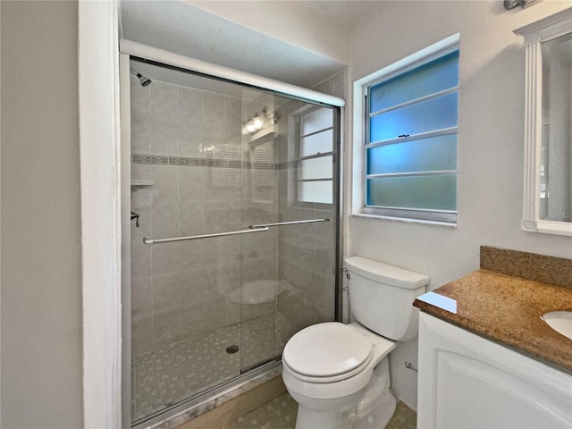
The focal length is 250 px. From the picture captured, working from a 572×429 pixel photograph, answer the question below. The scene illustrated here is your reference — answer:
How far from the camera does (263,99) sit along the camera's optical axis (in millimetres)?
1680

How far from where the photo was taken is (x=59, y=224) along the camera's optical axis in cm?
32

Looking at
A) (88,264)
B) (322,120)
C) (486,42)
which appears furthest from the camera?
(322,120)

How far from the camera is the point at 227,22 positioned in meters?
1.28

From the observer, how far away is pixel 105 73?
0.52 m

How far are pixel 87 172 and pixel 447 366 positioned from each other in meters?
1.02

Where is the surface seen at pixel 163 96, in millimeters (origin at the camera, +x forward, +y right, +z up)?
(1679, -822, 786)

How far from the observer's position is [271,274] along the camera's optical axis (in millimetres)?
2016

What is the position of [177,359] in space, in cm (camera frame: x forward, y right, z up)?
(181, -78, -105)

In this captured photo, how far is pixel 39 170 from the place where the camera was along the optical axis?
31 cm

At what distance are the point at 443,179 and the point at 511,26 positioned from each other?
67 cm

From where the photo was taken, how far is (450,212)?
1324 mm

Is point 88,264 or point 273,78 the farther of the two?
point 273,78

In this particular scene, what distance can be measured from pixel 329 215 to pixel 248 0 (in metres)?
1.37

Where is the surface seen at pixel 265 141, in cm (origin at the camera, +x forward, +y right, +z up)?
(185, -15, 54)

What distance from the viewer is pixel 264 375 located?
1602 mm

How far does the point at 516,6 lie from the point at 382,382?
1.88 metres

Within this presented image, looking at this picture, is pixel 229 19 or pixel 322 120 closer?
pixel 229 19

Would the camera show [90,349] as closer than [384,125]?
Yes

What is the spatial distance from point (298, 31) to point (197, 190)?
1293mm

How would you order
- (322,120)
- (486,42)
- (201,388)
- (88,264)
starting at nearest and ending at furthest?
(88,264) < (486,42) < (201,388) < (322,120)

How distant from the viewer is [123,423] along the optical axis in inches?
46.4

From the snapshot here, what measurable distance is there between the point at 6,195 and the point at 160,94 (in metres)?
1.62
